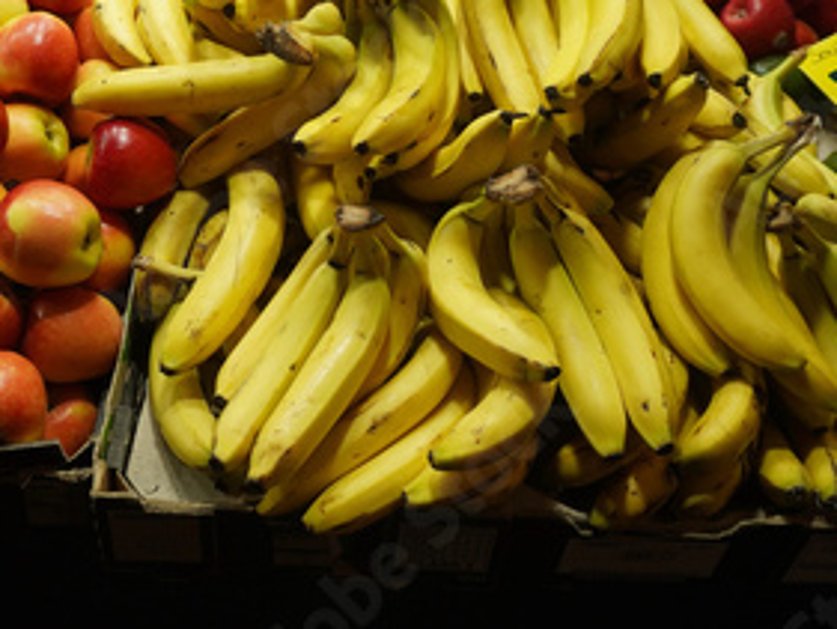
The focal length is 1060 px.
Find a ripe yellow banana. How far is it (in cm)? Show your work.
Position in the image: (329, 371)
Edges: (263, 487), (385, 248)
Size in the image = √((385 - 263)² + (487 - 248)²) = 268 px
Physical size ≈ 15.8 cm
Distance = focal length × physical size / size in the image = 1060 × 15.8 / 268 = 62.5 cm
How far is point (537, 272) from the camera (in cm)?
66.5
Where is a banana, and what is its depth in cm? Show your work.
Position in the image: (618, 323)
Edges: (564, 207), (671, 445)
Size in the image = √((671 - 564)² + (445 - 207)²) = 261 px
Physical size ≈ 16.0 cm
Distance = focal length × physical size / size in the image = 1060 × 16.0 / 261 = 65.0 cm
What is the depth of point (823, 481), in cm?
64.0
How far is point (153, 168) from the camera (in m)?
0.750
